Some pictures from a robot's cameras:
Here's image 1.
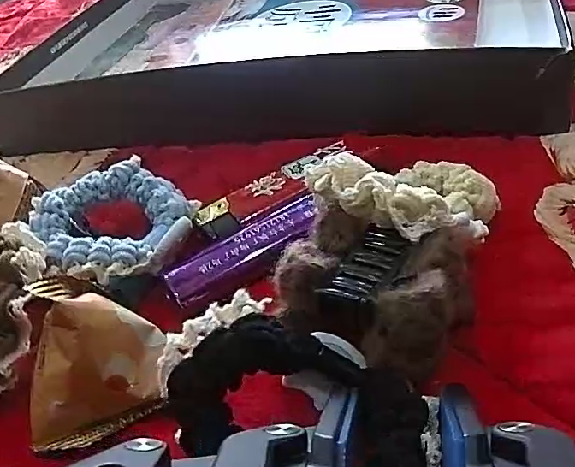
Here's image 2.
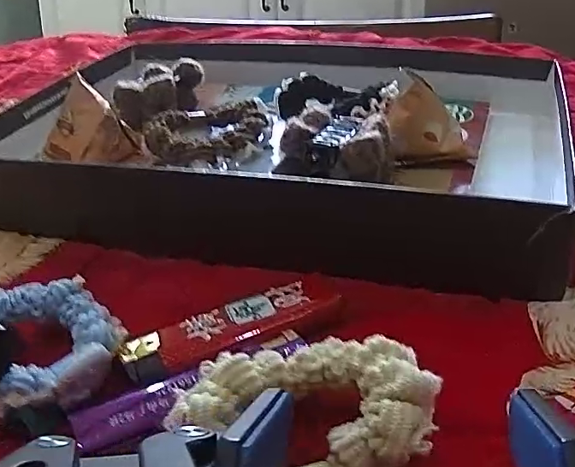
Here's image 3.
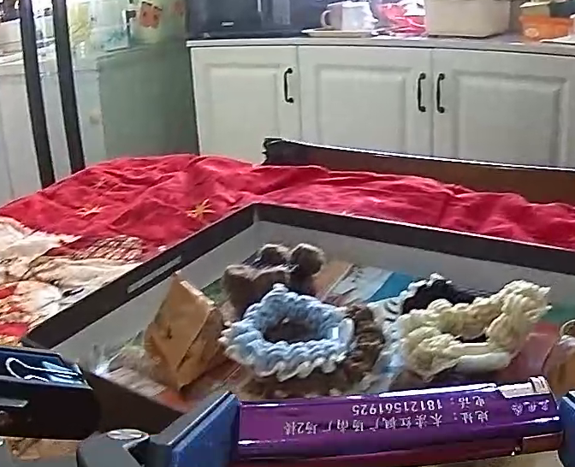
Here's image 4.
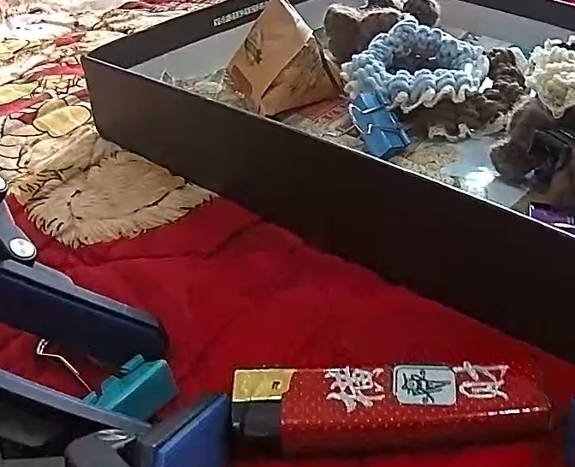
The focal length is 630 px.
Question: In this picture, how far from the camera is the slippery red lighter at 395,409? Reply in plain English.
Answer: Looking through the camera, the slippery red lighter at 395,409 is about 0.148 m away.

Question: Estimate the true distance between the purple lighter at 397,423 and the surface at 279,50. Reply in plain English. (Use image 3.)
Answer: Straight-line distance, the purple lighter at 397,423 to the surface at 279,50: 1.937 m.

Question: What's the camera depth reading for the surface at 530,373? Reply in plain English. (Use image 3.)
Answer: From where the picture was taken, the surface at 530,373 is about 0.257 m away.

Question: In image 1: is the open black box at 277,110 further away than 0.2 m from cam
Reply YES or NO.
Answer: YES.

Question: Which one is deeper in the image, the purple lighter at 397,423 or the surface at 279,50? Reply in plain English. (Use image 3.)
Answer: When the surface at 279,50 and the purple lighter at 397,423 are compared by camera distance, the farther is the surface at 279,50.

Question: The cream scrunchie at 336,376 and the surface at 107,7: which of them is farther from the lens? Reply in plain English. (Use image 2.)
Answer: Of the cream scrunchie at 336,376 and the surface at 107,7, the one sitting further away is the surface at 107,7.

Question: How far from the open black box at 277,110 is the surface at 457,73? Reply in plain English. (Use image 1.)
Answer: The distance separating the surface at 457,73 and the open black box at 277,110 is roughly 0.083 m.

